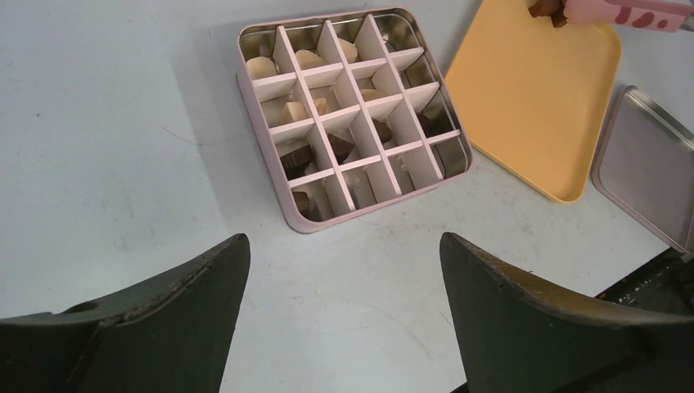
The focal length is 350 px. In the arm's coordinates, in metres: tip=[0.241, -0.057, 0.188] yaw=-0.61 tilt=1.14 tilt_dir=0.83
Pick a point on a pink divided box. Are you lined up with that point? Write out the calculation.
Pink divided box: pixel (267, 143)
Going straight down, the gripper lands at: (291, 262)
Gap right in the image ≈ -0.028 m
Gap up in the image ≈ 0.098 m
Image right, in the arm's axes = (cos(yaw), sin(yaw)) = (cos(-0.61), sin(-0.61)) = (0.820, -0.573)
Image up, in the arm's axes = (-sin(yaw), cos(yaw)) = (0.573, 0.820)
Move = gap right × image right + gap up × image up = -0.028 × (0.820, -0.573) + 0.098 × (0.573, 0.820) = (0.033, 0.096) m
Goal = tip + move = (0.241, -0.057) + (0.033, 0.096) = (0.274, 0.039) m
Distance to move = √(0.033² + 0.096²) = 0.102 m
Lined up (within 0.02 m)? 0.102 ≥ 0.02, so no
